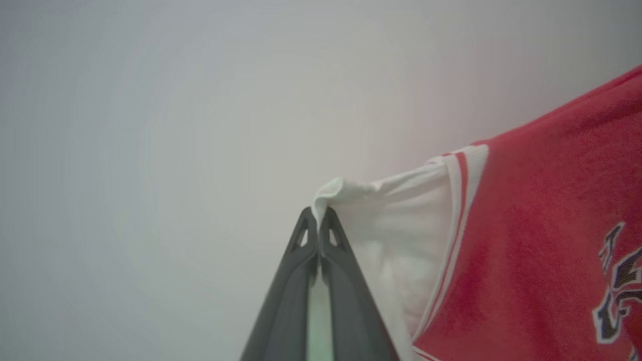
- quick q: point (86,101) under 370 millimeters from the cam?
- Yep.
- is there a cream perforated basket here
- Nope.
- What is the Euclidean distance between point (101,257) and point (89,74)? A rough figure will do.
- 185 millimeters.
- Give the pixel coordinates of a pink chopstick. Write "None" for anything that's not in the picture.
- None
